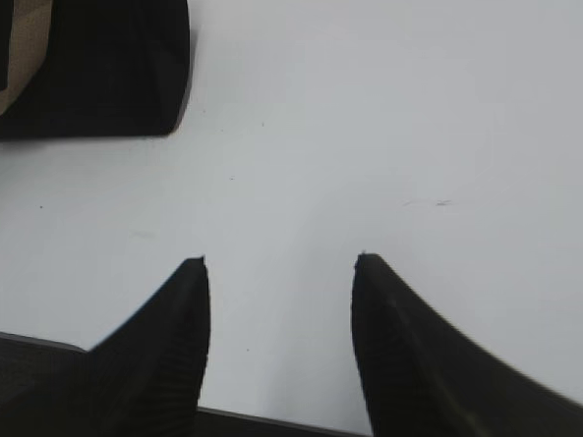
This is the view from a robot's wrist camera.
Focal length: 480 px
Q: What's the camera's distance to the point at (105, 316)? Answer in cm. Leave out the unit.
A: 33.3
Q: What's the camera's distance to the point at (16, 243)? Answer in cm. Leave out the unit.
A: 36.0
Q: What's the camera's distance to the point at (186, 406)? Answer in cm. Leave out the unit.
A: 9.7
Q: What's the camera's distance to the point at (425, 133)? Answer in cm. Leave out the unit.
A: 40.1
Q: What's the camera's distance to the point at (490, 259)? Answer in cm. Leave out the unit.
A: 34.6
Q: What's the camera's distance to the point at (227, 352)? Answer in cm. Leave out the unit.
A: 32.0
